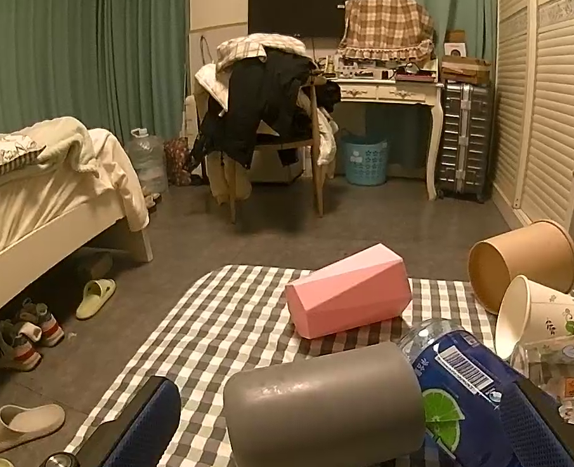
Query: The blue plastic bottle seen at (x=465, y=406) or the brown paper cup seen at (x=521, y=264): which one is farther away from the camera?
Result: The brown paper cup.
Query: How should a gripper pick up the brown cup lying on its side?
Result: Grip it lightly around its sides so that its thin wall doesn't get crushed.
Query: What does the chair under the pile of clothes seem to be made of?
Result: The chair seems to be made of wood.
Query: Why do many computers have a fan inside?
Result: A fan moves air over the hot parts to keep them from overheating.
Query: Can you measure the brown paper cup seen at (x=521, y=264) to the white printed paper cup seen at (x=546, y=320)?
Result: 0.077 metres.
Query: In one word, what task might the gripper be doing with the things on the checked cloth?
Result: Sorting
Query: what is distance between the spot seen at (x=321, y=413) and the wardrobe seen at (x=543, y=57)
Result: 1.856 metres.
